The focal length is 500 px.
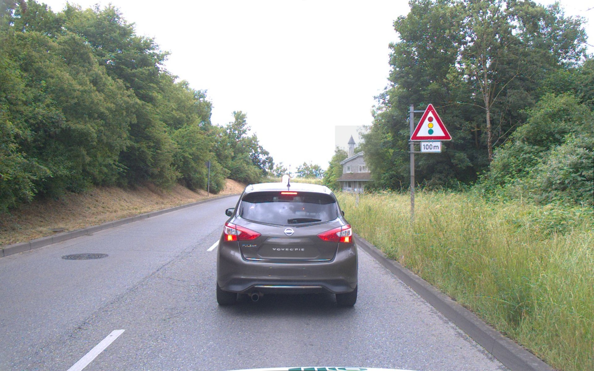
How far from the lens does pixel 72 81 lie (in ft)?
48.5

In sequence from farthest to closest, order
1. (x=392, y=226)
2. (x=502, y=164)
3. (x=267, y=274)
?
(x=502, y=164) > (x=392, y=226) > (x=267, y=274)

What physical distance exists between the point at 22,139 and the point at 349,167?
1322 cm

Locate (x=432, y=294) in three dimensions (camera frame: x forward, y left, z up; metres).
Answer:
(6.67, -1.75, -1.43)

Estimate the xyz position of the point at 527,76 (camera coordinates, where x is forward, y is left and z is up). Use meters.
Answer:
(32.19, -14.55, 6.49)

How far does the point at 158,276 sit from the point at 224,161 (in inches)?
2044

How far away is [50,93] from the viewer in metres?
14.8

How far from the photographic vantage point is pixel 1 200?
11685 millimetres

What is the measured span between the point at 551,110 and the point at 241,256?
1965 centimetres

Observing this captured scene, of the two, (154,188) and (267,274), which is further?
(154,188)

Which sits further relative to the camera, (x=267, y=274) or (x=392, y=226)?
(x=392, y=226)

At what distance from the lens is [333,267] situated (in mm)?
5739

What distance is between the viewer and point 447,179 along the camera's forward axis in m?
29.5

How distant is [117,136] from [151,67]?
8.30 m

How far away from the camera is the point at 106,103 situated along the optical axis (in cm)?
1644

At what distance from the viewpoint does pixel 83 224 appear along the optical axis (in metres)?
14.7

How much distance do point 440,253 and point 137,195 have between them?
21.8m

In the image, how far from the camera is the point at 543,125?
21.9m

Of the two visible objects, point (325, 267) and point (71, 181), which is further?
point (71, 181)

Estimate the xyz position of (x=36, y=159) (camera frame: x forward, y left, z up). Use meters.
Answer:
(13.91, 7.41, 0.60)

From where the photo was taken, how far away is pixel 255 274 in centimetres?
573

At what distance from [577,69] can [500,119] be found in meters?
8.74

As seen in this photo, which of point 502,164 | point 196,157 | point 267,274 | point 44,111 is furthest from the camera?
point 196,157
